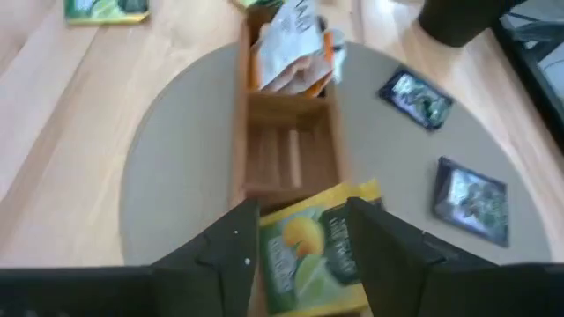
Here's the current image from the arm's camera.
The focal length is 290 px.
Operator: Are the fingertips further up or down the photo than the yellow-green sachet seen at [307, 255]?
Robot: up
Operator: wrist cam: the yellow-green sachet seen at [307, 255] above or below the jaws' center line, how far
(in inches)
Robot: 2.2 down
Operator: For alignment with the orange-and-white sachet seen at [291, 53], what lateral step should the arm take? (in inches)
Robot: 0.1 to the left
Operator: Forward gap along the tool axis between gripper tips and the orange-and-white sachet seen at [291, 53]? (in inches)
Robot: 4.7
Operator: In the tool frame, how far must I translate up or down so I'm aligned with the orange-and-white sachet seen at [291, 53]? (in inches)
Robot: 2.2 up
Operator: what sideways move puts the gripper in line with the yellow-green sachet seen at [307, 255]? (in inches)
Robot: 0.2 to the right
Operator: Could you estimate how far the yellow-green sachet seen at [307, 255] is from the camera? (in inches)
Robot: 6.6
